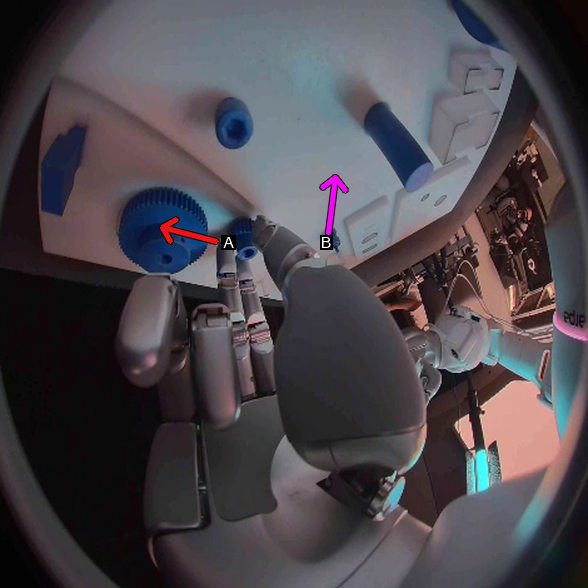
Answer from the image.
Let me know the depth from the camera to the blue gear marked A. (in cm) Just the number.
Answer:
7.4
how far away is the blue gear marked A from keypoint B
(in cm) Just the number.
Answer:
11.0
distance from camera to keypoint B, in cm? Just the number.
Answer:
10.1
